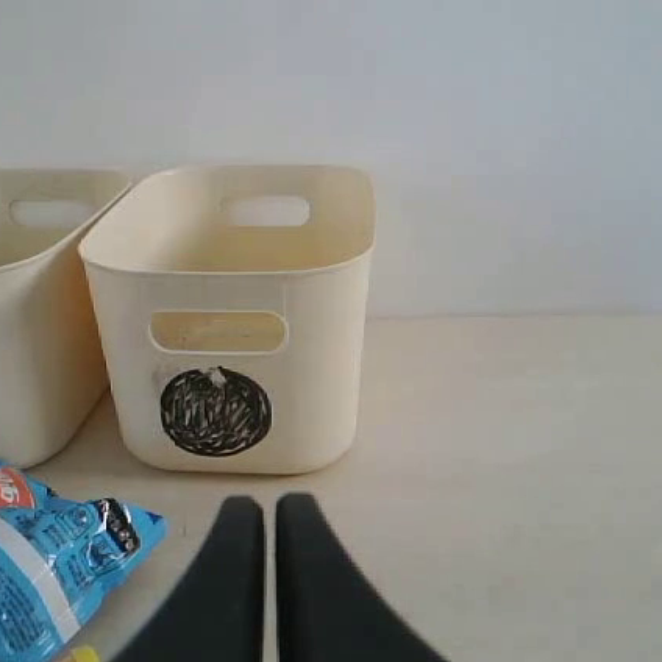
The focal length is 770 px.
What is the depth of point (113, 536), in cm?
37.9
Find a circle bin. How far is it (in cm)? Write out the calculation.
Pixel: (202, 305)
Opposite edges: (97, 319), (364, 319)
Apparent span = 364 - 97 = 267 px
Real span ~ 15.7 cm
Distance from the camera = focal length * real span / apparent span = 770 * 15.7 / 267 = 45.3 cm
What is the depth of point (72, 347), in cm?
50.9
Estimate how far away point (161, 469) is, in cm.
50.0
